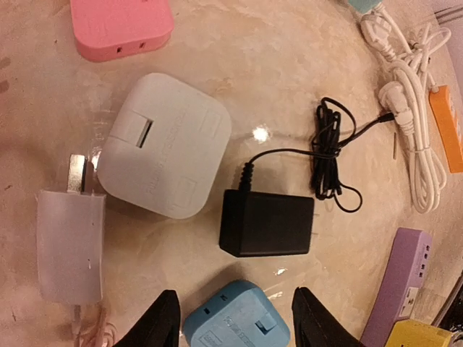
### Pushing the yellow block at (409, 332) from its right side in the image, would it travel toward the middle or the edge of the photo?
the middle

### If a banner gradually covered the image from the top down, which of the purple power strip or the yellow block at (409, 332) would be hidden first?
the purple power strip

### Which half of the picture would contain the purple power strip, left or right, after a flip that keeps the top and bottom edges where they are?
left

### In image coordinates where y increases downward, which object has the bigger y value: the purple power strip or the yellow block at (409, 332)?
the yellow block

